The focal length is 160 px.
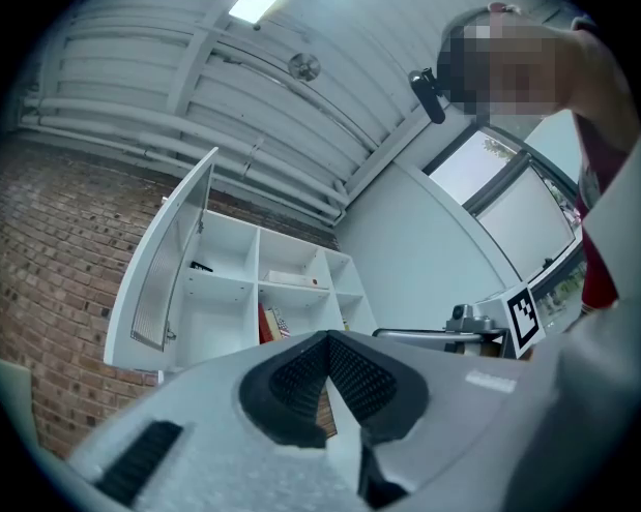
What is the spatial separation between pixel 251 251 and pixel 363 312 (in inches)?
30.72

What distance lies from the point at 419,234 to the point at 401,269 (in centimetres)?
31.5

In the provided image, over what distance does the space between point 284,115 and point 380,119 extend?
3.077ft

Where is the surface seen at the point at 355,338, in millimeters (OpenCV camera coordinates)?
(25, 58, 100)

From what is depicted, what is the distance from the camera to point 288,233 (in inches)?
54.87

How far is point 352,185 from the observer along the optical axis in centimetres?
167.3

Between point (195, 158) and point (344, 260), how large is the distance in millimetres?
1385

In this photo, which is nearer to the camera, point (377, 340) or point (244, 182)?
point (377, 340)

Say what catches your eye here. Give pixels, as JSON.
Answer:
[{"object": "open door", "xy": [163, 273]}]

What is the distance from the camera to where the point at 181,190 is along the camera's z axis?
27.0 centimetres

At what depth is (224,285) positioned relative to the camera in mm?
558

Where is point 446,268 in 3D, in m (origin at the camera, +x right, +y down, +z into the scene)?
(0.853, 0.083, 0.885)

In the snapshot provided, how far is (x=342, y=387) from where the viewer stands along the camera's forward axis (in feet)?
0.289

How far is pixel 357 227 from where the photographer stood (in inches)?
64.76

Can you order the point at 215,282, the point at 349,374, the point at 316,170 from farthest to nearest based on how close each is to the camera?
the point at 316,170, the point at 215,282, the point at 349,374

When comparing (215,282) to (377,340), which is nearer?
(377,340)

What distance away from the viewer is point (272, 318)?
631 mm

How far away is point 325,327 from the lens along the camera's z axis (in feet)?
2.629
